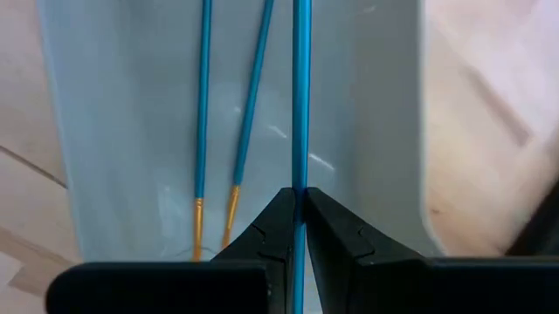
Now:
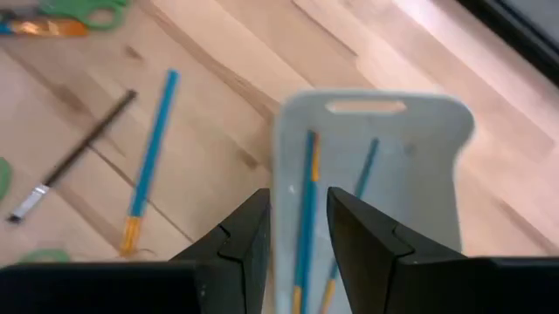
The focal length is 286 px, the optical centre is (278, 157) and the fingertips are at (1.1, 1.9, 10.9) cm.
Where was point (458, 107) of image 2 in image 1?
out of view
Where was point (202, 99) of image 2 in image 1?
out of view
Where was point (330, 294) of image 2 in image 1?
[234, 205]
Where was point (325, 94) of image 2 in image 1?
out of view
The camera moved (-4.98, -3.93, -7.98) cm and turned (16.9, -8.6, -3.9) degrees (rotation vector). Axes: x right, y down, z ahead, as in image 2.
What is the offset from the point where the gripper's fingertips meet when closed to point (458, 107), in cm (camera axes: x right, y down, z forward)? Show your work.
In image 1: out of view, so can't triangulate
Depth ~ 19.0 cm
Right of the camera = (x - centre x) * depth / focal length = (458 - 278) * 19.0 / 286 = 12.0 cm
Down from the camera = (y - centre y) * depth / focal length = (107 - 157) * 19.0 / 286 = -3.3 cm
From the fingertips = (right, down, depth) - fingertips = (12.0, -3.3, 19.0) - (1.1, 1.9, 10.9) = (10.9, -5.2, 8.1) cm
Is that point where the fingertips would close? no
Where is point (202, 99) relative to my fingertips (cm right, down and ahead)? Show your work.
In image 1: out of view, so can't triangulate
Depth ~ 25.7 cm
Right of the camera = (x - centre x) * depth / focal length = (202 - 278) * 25.7 / 286 = -6.8 cm
Down from the camera = (y - centre y) * depth / focal length = (99 - 157) * 25.7 / 286 = -5.2 cm
From the fingertips = (right, down, depth) - fingertips = (-6.8, -5.2, 25.7) - (1.1, 1.9, 10.9) = (-7.9, -7.1, 14.8) cm
Is that point where the fingertips would close? no
